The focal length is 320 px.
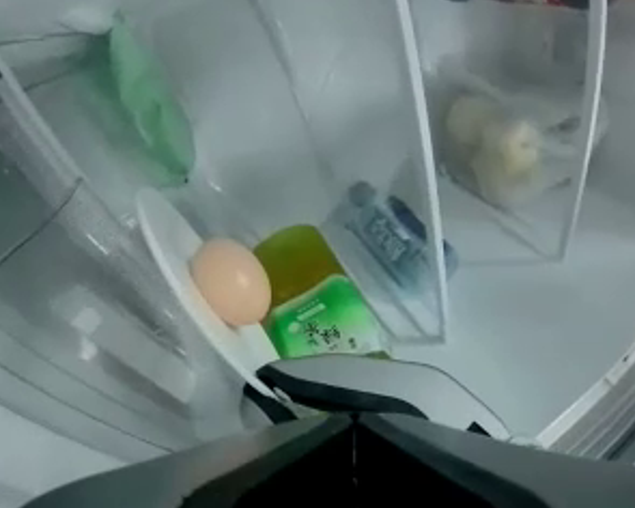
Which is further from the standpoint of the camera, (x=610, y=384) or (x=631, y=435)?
(x=610, y=384)

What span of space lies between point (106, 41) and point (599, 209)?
0.615m

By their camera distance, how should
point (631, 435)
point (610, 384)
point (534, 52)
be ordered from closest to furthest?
point (631, 435), point (610, 384), point (534, 52)

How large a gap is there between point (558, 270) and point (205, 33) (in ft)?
1.683

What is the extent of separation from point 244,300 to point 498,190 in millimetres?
405

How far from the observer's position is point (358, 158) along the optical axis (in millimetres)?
485

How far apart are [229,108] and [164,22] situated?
124 millimetres

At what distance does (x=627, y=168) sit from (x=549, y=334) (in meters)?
0.307

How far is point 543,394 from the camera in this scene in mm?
271

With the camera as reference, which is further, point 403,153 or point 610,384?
point 403,153

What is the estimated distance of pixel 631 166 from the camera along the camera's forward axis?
34.7cm

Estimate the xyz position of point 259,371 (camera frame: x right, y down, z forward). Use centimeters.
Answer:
(-2.7, 5.3, 14.3)

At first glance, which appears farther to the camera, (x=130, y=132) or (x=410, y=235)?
(x=410, y=235)

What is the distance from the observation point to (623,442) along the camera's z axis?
8.06 inches

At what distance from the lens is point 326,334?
0.962ft

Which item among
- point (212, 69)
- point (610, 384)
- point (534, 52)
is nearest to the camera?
point (610, 384)

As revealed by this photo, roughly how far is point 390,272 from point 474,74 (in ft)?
1.090

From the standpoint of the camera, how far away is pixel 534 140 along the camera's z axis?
0.354 meters

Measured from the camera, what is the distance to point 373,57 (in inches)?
15.70

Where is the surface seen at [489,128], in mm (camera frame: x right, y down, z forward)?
(231, -173, 386)

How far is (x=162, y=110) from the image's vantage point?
9.66 inches

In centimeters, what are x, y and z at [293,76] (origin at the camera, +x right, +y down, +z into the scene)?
(-3.4, -22.4, 38.2)

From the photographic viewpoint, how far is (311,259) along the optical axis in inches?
15.12
